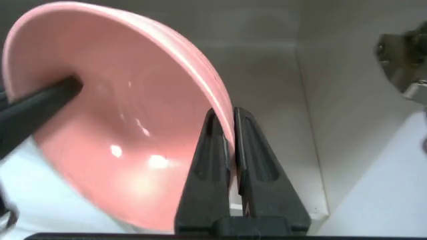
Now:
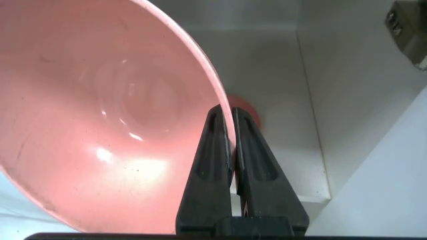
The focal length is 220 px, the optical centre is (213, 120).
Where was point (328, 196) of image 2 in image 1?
[326, 212]
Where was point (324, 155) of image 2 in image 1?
[322, 173]
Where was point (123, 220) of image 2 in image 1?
out of view
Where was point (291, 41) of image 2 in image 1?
[290, 59]
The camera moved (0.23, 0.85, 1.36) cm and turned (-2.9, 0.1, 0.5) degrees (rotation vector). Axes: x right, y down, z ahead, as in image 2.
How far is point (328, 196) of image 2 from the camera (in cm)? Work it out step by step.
In image 1: (326, 212)
Lens distortion: small
Without the rotation = (326, 212) rotated by (2.9, -0.1, -0.5) degrees = (324, 198)
Disparity in x = 324 - 328 = -4 px, too small to triangulate
Depth ≈ 31.0 cm
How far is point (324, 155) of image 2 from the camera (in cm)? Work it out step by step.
In image 1: (322, 173)
Lens distortion: small
Without the rotation = (322, 173) rotated by (2.9, -0.1, -0.5) degrees = (321, 160)
Disparity in y = 160 - 155 = 5 px, too small to triangulate
Depth ≈ 34.5 cm
